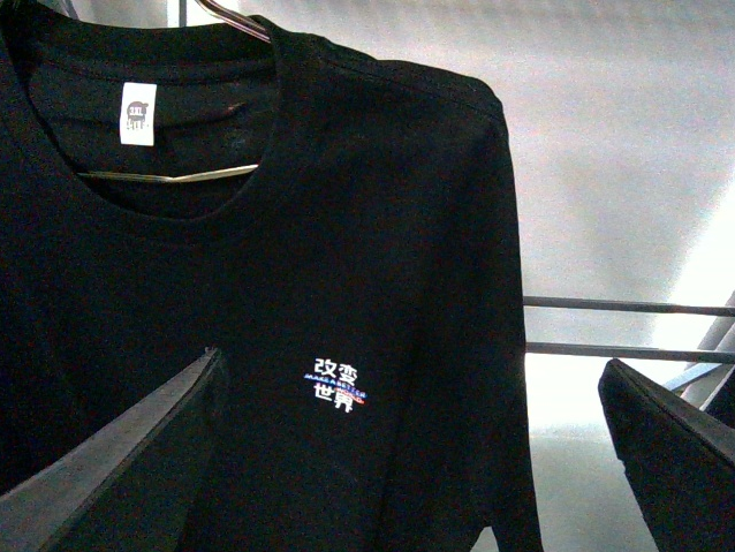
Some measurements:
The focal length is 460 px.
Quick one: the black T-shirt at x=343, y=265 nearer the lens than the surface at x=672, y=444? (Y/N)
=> N
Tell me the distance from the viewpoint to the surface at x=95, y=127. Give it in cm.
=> That's 25.7 centimetres.
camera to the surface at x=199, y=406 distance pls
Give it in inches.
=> 3.4 inches or so.
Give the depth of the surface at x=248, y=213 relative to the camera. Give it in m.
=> 0.252 metres from the camera.
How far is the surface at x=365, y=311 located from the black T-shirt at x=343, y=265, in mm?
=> The distance is about 36 millimetres.
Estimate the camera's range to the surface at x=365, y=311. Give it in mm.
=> It's roughly 295 millimetres from the lens.
